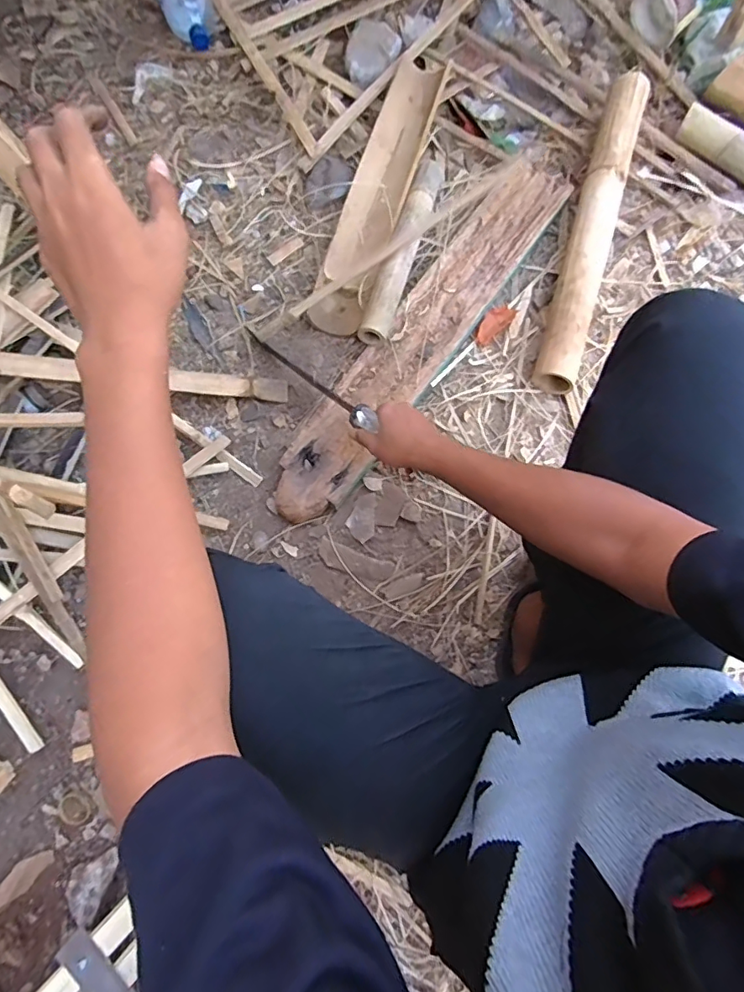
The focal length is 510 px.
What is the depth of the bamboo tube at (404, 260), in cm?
81.4
